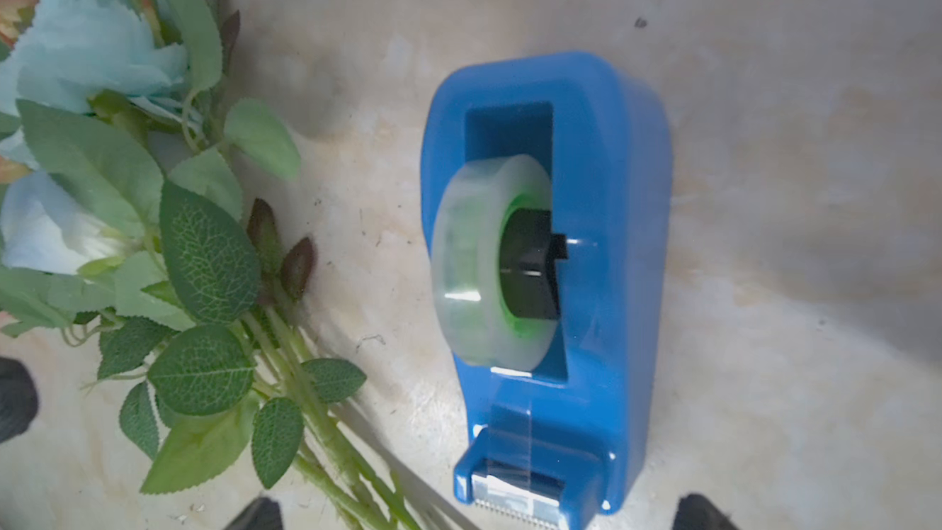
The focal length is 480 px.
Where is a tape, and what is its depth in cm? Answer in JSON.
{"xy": [475, 262], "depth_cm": 9.7}
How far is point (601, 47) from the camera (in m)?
0.148
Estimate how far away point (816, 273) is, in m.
0.126
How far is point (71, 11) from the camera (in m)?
0.180
